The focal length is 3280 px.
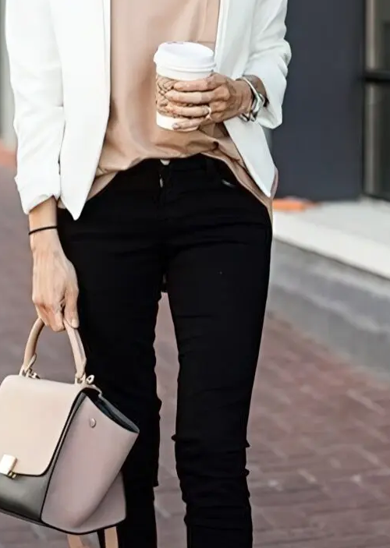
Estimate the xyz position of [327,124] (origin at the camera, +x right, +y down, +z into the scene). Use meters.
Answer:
(0.62, -0.70, 15.45)

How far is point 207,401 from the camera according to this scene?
6211mm

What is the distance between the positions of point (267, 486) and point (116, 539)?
4001 millimetres

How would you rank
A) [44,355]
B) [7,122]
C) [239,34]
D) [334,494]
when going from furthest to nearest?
[7,122], [44,355], [334,494], [239,34]

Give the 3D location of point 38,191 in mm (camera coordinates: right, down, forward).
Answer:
(-296, -156, 6204)

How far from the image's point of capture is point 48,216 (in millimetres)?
6253

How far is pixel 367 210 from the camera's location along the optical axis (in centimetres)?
1512

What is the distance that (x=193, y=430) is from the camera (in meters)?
6.23

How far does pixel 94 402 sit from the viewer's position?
615 centimetres

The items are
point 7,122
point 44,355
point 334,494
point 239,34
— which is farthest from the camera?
point 7,122

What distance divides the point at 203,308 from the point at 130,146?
342 millimetres

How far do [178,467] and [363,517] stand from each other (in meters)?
3.43

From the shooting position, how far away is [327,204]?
50.7 ft

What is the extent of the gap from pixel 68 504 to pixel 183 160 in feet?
2.25

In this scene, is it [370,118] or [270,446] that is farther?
[370,118]

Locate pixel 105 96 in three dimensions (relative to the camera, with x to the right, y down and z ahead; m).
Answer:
(-0.17, -0.33, 6.10)

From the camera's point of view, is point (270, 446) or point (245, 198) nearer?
point (245, 198)

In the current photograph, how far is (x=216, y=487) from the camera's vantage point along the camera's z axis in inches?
245

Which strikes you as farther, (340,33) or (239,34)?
(340,33)

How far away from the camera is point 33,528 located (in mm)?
9594

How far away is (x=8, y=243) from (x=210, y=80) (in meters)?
14.0

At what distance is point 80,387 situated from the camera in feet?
19.9

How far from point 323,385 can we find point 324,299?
1152mm
